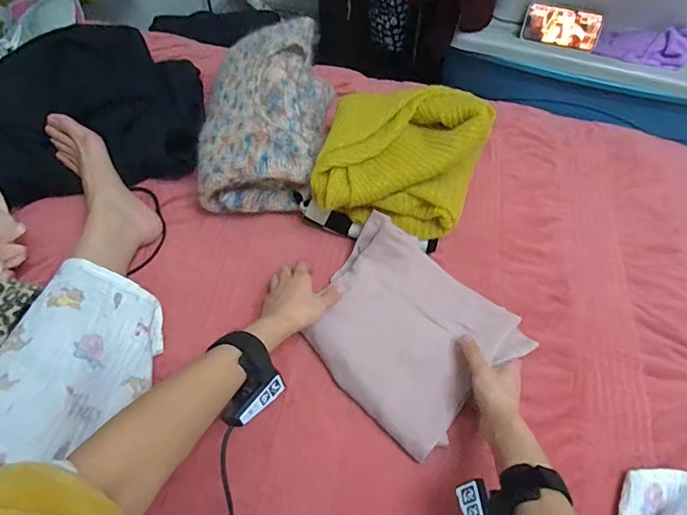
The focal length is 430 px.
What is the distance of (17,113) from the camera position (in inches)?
26.11

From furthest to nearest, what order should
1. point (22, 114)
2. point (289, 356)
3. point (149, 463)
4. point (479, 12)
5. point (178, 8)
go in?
point (178, 8) → point (479, 12) → point (22, 114) → point (289, 356) → point (149, 463)

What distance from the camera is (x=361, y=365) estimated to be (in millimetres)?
556

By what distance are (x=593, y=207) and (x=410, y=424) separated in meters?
0.45

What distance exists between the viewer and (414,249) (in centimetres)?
60.6

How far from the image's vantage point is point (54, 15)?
2.728 feet

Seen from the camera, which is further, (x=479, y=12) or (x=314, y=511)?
(x=479, y=12)

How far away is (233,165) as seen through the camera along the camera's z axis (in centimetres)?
61.2

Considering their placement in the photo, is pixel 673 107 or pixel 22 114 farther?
pixel 673 107

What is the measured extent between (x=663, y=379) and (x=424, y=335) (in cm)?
32.4

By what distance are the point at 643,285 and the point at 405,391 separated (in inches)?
15.57

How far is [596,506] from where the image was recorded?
1.618 feet

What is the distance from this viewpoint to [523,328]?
1.989 ft

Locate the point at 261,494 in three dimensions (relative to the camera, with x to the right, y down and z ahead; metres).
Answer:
(-0.095, 0.275, 0.507)

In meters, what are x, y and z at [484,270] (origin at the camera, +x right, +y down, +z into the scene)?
(0.213, 0.019, 0.648)

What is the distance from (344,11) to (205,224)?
79.3cm

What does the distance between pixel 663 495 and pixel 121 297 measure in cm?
68.5

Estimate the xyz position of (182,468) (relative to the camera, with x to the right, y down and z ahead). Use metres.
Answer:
(-0.181, 0.237, 0.492)

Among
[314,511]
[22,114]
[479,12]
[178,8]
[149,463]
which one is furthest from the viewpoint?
[178,8]

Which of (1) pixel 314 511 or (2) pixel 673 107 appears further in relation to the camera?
(2) pixel 673 107

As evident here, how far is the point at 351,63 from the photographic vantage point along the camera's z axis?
1232mm

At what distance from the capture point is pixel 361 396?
54.5 cm

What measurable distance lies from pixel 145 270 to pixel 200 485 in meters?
0.32
